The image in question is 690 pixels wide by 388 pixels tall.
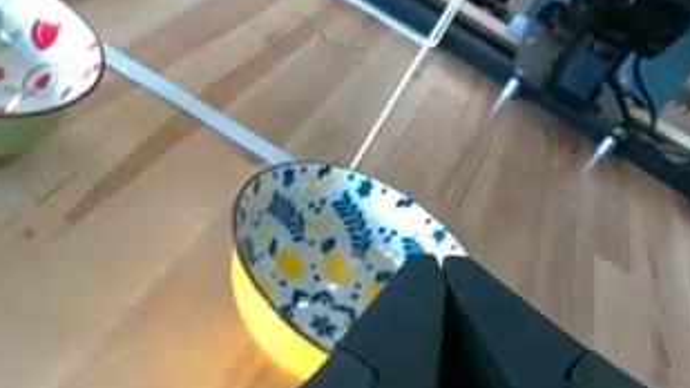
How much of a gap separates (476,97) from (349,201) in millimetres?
324

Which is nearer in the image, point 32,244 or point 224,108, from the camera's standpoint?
point 32,244

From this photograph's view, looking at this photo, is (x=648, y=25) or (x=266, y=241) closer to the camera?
(x=266, y=241)

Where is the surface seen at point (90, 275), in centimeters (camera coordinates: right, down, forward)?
(-10.6, 3.4, 31.0)

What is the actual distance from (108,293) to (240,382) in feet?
0.217

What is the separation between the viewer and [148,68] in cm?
44.8

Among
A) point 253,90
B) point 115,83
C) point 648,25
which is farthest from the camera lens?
point 648,25

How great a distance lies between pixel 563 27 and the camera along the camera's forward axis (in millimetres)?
766

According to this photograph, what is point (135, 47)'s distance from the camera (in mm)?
458

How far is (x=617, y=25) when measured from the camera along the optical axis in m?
0.641

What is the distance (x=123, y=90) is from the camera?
0.418 m

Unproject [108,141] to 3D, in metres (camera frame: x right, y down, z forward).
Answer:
(-0.121, -0.027, 0.378)

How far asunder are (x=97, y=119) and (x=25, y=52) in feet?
0.165

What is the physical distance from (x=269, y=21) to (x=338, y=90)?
0.294ft

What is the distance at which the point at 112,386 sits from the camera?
0.275 m

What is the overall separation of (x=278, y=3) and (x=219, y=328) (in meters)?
0.365

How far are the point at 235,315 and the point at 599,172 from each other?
42.3 centimetres

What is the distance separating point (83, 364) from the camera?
0.277 m

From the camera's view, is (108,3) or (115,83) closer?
(115,83)

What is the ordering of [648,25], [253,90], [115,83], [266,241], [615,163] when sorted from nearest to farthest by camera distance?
[266,241] → [115,83] → [253,90] → [648,25] → [615,163]

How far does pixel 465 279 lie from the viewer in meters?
0.095

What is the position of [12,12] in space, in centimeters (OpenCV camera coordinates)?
(-16.0, -8.8, 35.4)

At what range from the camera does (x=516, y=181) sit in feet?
1.814
